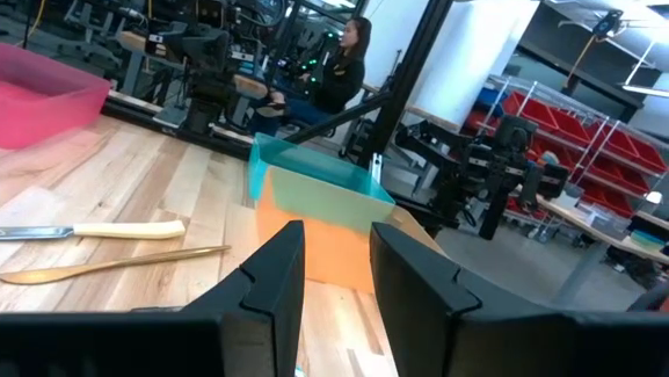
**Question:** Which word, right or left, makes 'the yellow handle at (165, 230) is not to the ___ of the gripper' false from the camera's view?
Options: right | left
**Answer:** left

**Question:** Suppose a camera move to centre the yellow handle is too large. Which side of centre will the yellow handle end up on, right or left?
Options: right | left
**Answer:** right

